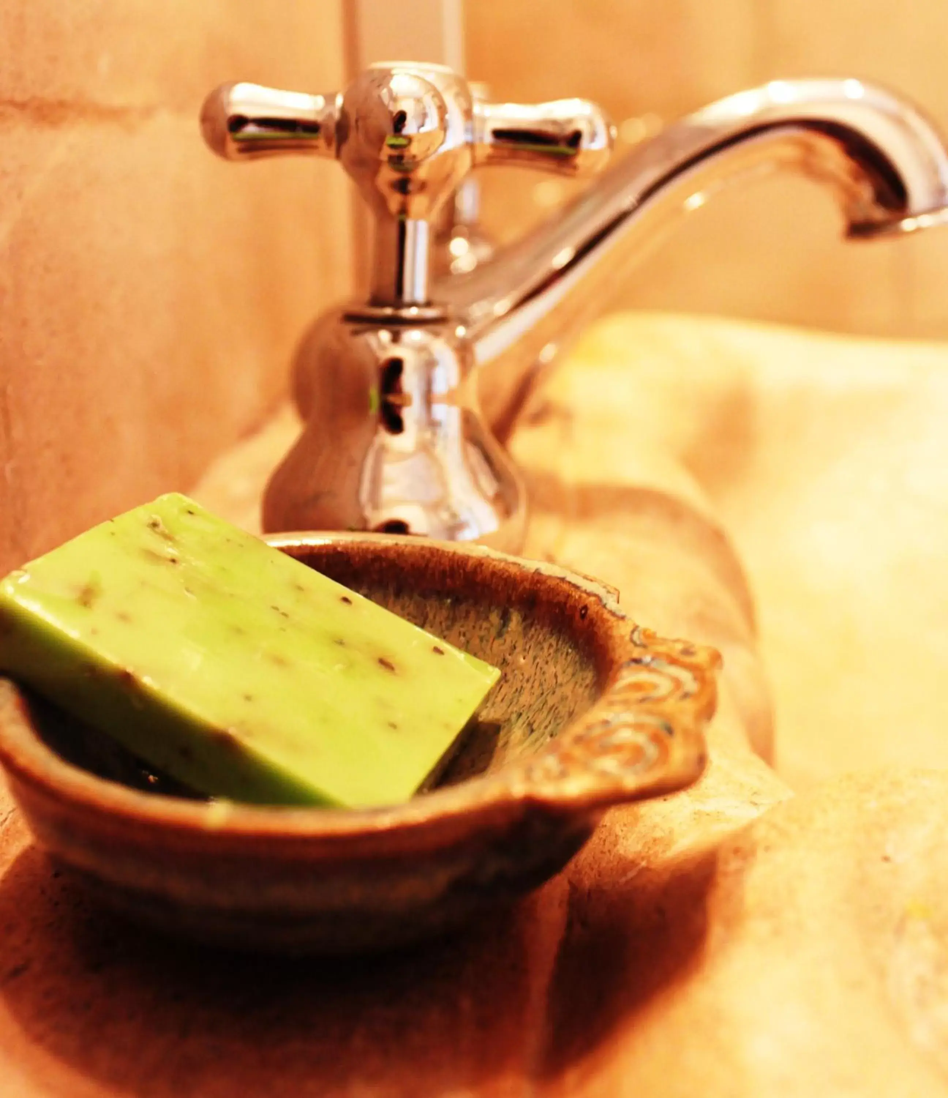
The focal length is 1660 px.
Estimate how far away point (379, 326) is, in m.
0.311
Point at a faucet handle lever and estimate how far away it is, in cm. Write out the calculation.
Position in the image: (544, 135)
Opposite edges: (474, 131), (613, 139)
Size in pixels = sqrt((613 - 474)^2 + (139 - 131)^2) = 139 px
True size ≈ 2.6 cm
Distance = focal length * true size / size in pixels = 1660 * 2.6 / 139 = 31.1 cm
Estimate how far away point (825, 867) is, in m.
0.220
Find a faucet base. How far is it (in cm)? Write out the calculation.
Position in the image: (394, 438)
Opposite edges: (297, 355), (519, 548)
Size in pixels = sqrt((519 - 297)^2 + (548 - 355)^2) = 294 px
True size ≈ 5.5 cm
Distance = focal length * true size / size in pixels = 1660 * 5.5 / 294 = 31.1 cm
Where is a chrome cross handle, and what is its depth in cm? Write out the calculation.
Position in the image: (405, 152)
Opposite edges: (204, 135), (606, 161)
Size in pixels = sqrt((606 - 204)^2 + (161 - 135)^2) = 403 px
True size ≈ 7.3 cm
Distance = focal length * true size / size in pixels = 1660 * 7.3 / 403 = 30.1 cm
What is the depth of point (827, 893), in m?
0.217
